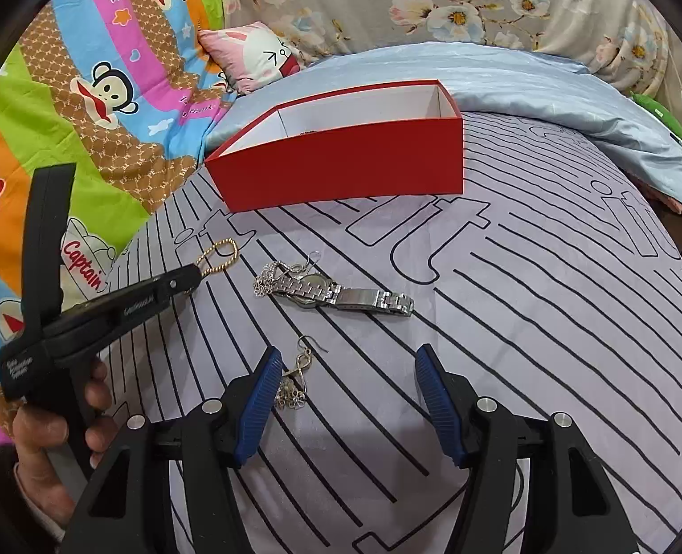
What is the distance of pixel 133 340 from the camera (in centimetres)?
18.8

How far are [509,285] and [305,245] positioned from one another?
5.60 inches

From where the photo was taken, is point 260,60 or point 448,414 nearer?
point 448,414

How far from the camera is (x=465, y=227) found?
0.577 ft

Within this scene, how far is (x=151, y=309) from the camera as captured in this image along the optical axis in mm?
134

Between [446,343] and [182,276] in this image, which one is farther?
[182,276]

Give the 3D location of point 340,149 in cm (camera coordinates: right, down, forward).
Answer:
(-0.1, -9.6, 19.3)

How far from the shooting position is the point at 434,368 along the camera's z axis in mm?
95

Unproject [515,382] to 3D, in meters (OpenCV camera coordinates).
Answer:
(0.083, 0.050, 0.105)

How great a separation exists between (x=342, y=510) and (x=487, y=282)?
0.464 ft

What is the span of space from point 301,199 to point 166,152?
43.8 centimetres

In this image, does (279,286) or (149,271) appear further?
(149,271)

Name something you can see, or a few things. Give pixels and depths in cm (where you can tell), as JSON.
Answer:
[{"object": "red open box", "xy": [342, 170], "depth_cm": 20.8}, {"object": "silver chain", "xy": [275, 276]}, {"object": "cartoon blanket", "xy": [101, 95]}, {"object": "silver watch", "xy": [348, 295], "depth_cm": 15.9}, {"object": "bracelet", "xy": [220, 256]}, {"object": "small earring", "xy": [299, 376], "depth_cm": 13.8}]

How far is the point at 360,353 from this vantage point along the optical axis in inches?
5.46

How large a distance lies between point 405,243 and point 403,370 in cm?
8.7

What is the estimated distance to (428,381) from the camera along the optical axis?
9.8cm

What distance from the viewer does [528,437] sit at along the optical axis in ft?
0.190

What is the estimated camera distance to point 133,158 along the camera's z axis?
38.6 cm
